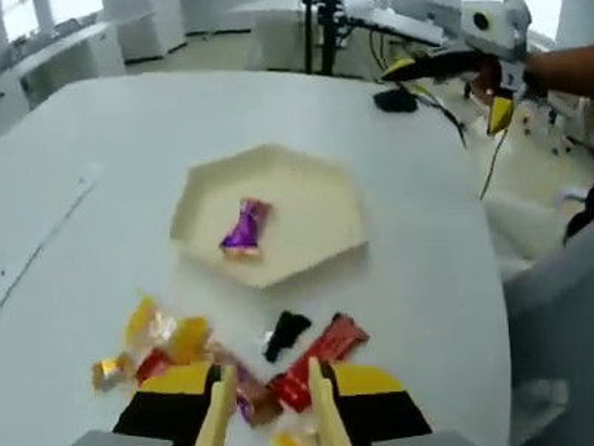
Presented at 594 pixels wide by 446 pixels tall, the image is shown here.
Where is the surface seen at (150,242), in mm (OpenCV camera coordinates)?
(-167, 22, 329)

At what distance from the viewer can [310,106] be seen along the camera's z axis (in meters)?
0.566

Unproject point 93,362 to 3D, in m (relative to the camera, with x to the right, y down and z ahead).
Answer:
(-0.188, 0.131, 0.223)

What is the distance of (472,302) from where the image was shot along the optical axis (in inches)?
11.08

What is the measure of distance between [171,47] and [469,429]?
14.904 feet

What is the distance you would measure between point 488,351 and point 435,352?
61mm

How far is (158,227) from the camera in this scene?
0.344 metres

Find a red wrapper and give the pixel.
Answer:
(322, 354)

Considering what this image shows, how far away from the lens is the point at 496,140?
207.6 centimetres

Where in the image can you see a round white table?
[11, 342]

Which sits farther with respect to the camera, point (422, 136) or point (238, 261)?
point (422, 136)

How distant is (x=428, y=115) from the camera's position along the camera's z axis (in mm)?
571

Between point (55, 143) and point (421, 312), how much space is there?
731 millimetres

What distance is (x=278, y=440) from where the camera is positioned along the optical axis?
0.610ft

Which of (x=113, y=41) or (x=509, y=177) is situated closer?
(x=509, y=177)

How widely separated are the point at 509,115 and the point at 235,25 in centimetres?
475.9

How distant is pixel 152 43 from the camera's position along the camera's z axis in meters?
3.206

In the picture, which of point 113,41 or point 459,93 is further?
point 459,93

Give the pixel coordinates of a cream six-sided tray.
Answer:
[334, 246]

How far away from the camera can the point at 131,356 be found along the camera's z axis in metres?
0.225
